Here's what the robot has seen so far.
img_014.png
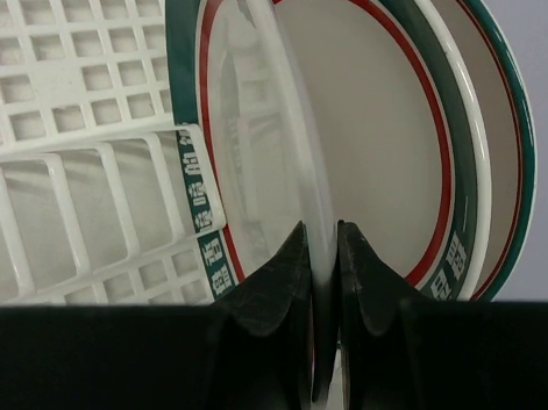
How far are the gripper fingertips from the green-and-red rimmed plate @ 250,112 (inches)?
Approx. 3.0 in
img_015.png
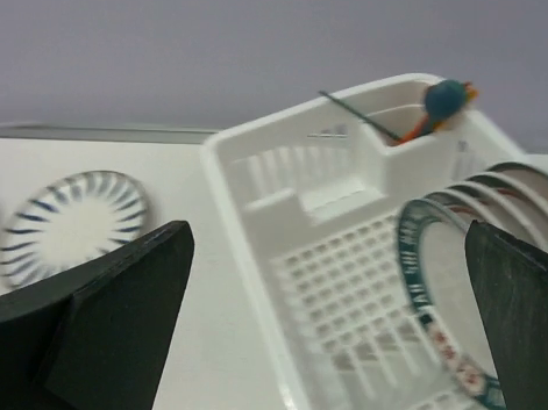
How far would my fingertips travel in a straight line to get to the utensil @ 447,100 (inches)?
Approx. 15.5 in
